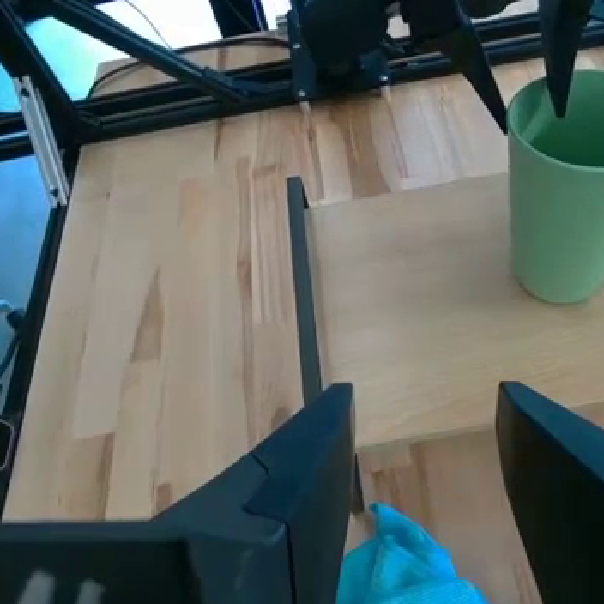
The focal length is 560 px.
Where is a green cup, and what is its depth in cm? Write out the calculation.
Pixel: (568, 263)
Edge pixels: (597, 71), (597, 290)
Size in pixels = 290 - 71 = 219 px
Physical size: about 13.0 cm
Distance = focal length * physical size / size in pixels = 560 * 13.0 / 219 = 33.2 cm
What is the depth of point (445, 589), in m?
0.372
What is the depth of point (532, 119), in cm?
32.9
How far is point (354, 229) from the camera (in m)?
0.423
